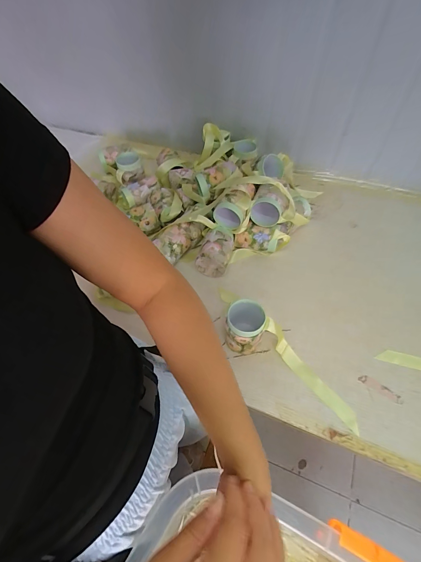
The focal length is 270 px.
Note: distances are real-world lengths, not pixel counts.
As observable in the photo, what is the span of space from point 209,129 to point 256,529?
843 millimetres

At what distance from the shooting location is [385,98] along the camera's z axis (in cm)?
68.2

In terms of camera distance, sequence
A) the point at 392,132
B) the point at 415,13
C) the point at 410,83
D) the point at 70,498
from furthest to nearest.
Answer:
the point at 392,132, the point at 410,83, the point at 415,13, the point at 70,498

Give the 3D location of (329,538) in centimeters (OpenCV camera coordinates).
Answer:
(13.3, 28.7, 30.4)

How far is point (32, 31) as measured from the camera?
86.9cm

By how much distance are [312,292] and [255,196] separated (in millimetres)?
247

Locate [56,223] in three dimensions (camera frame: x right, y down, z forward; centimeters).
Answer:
(-10.8, -4.0, 19.1)

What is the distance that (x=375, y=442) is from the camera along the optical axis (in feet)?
1.440

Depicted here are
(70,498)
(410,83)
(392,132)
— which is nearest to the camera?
(70,498)

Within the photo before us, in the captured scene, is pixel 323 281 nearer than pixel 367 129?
Yes

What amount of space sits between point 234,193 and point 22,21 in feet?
3.111

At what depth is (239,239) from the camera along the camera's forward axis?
635 millimetres

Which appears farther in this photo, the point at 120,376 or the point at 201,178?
the point at 201,178

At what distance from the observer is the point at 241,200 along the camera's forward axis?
591 millimetres

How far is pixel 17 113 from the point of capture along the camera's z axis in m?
0.184

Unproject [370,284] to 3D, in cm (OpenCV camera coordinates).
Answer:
(34.3, 0.7, 58.5)

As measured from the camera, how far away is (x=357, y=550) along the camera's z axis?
29.4 centimetres

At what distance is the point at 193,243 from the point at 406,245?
0.491m

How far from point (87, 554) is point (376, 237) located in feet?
2.462

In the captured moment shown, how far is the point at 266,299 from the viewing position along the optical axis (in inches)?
24.09

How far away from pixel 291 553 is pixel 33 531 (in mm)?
310

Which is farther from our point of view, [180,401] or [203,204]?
[203,204]

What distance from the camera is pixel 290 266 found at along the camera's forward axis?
64.4cm
